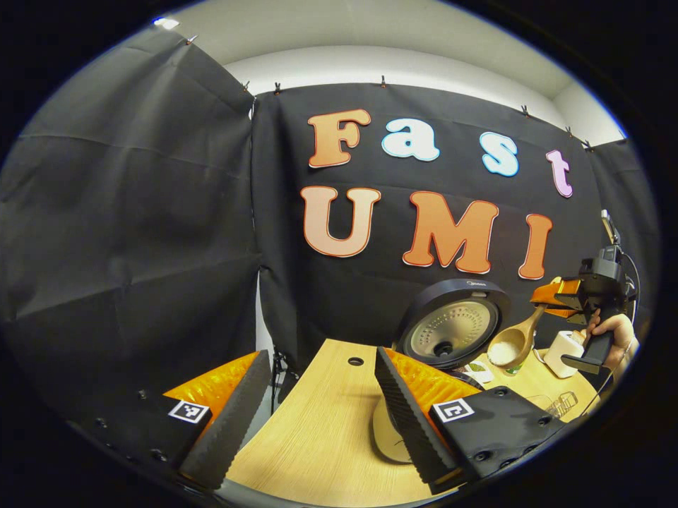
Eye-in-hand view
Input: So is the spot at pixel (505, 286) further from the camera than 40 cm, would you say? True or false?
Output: true
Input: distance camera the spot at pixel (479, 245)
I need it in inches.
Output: 30.2 in
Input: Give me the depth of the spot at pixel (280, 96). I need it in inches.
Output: 35.3 in
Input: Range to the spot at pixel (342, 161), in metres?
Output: 0.869 m
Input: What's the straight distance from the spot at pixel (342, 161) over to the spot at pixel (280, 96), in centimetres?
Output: 61.5 cm
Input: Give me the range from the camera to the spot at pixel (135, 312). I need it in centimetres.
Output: 38.3 cm
